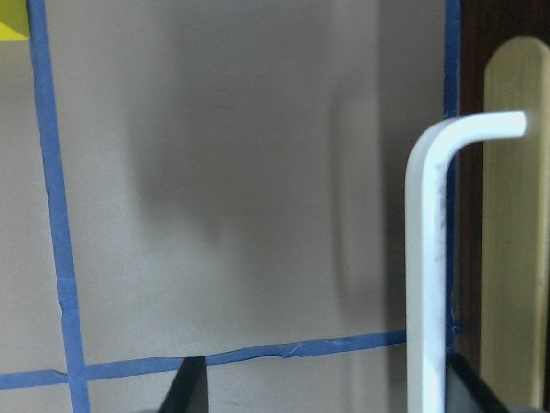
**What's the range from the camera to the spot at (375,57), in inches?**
Roughly 11in.

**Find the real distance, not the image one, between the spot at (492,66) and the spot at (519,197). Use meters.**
It comes to 0.05m.

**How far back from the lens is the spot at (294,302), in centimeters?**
Close to 29cm.

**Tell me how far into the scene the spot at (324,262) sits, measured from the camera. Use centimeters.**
Approximately 29cm.

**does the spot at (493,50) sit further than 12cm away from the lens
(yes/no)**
yes

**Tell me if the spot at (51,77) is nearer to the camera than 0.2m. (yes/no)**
no

